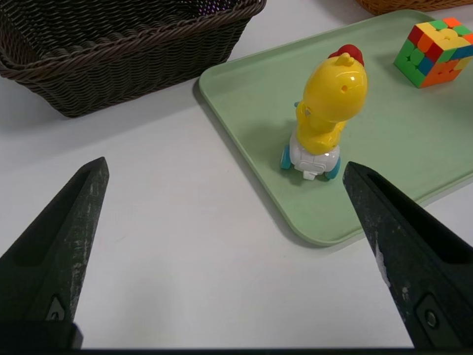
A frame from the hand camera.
distance from camera to the multicoloured cube @ (443,45)? 35.9 cm
is the multicoloured cube @ (443,45) over 18 cm wide
Reply YES or NO. NO
